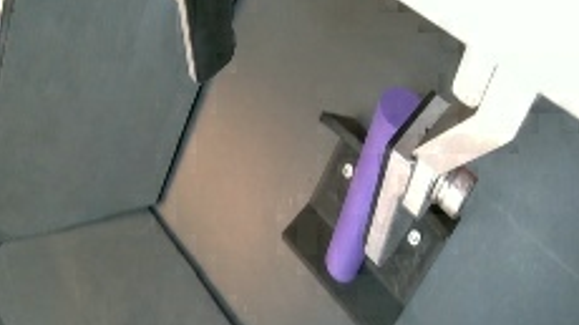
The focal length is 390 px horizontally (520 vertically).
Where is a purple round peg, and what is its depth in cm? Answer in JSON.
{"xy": [346, 255], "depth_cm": 33.9}
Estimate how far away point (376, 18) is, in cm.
35.9
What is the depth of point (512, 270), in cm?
32.1
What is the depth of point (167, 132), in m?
0.479
